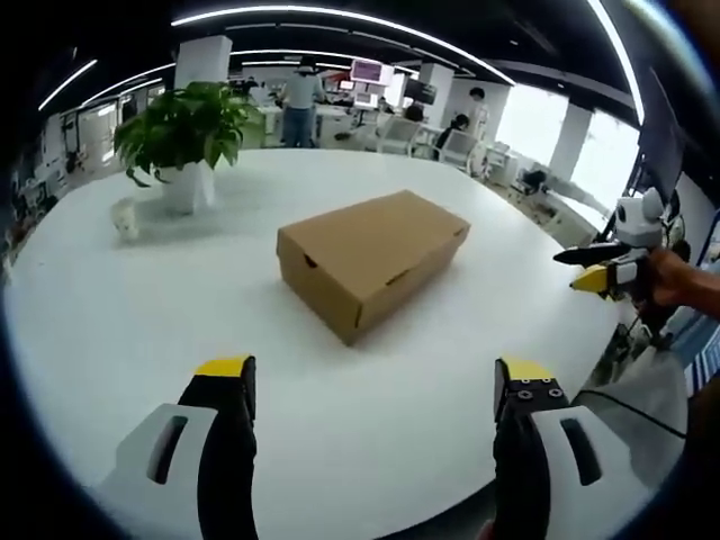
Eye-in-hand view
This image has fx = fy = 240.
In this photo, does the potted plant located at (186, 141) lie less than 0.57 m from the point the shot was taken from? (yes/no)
Yes.
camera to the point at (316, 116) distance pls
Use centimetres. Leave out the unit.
260.5
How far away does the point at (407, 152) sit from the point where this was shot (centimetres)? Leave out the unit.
274.0
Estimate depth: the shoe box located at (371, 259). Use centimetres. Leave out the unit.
28.0
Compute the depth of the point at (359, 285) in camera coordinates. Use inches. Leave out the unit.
9.6
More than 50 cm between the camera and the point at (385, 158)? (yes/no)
Yes.
